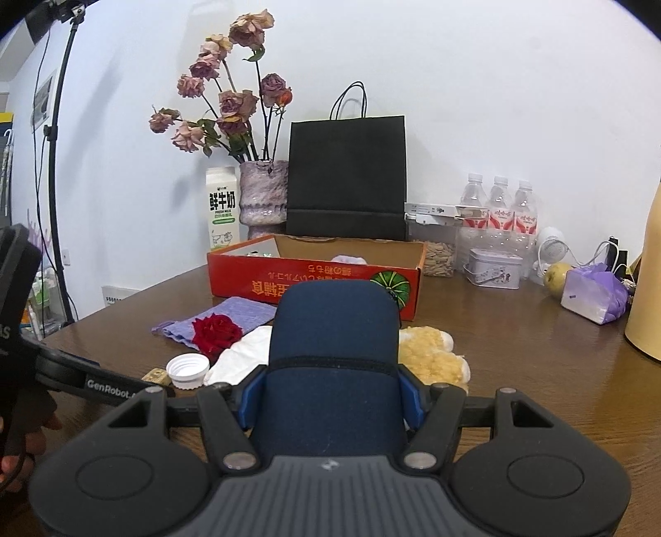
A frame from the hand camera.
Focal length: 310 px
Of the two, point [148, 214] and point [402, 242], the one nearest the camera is point [402, 242].
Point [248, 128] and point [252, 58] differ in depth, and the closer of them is point [252, 58].
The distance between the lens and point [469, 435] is 19 centimeters.
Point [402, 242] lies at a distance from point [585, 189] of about 51 centimeters.
